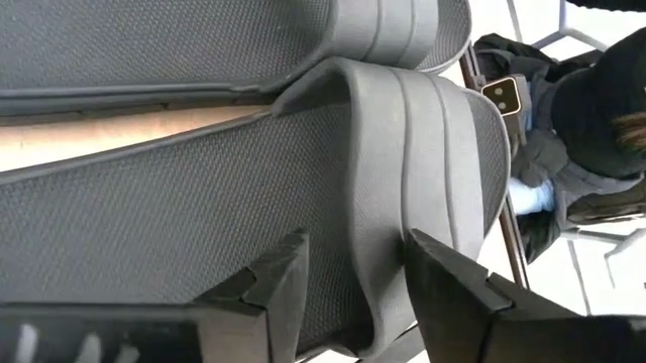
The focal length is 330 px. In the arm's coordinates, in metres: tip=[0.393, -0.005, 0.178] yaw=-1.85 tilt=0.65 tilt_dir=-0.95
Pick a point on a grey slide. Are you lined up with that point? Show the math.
Grey slide: pixel (370, 160)
Going straight down, the gripper lands at: (356, 241)
Offset right in the picture ≈ 0.003 m
Offset up in the picture ≈ 0.027 m
Picture right, in the arm's axes = (cos(yaw), sin(yaw)) = (cos(-1.85), sin(-1.85)) = (-0.276, -0.961)
Picture up, in the arm's axes = (-sin(yaw), cos(yaw)) = (0.961, -0.276)
Move = offset right · picture right + offset up · picture up = 0.003 · (-0.276, -0.961) + 0.027 · (0.961, -0.276) = (0.025, -0.010) m
Target = tip + move = (0.393, -0.005) + (0.025, -0.010) = (0.418, -0.015) m
Length of the move = √(0.025² + (-0.010)²) = 0.027 m
Lined up (within 0.02 m)? 0.027 ≥ 0.02, so no
